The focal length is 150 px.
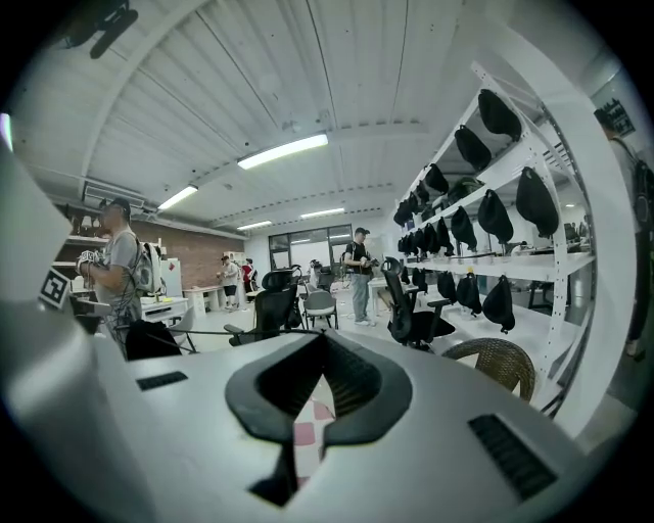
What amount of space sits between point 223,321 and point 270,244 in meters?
2.724

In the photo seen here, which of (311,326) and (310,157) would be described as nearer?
(310,157)

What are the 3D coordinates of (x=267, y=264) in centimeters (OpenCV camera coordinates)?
(-193.6, 29.0, 492.5)

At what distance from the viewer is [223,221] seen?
430.5 centimetres

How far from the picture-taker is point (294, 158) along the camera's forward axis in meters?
2.313

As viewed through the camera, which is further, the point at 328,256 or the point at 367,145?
the point at 328,256

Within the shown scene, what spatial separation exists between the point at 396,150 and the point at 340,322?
10.722ft

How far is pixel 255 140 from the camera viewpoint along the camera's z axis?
5.682 ft

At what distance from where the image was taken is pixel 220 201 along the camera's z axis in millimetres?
3267

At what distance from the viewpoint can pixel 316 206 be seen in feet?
14.251

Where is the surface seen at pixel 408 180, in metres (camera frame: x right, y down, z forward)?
(1.987, -1.803, 3.214)

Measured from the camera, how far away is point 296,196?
12.220 feet

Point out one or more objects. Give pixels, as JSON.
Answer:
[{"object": "bag", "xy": [151, 340]}]

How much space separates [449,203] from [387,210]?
3.746m

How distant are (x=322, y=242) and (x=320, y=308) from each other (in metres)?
2.907

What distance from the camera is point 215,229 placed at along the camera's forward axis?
443.4 centimetres

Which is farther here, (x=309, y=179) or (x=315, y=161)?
(x=309, y=179)

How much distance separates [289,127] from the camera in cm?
125.2
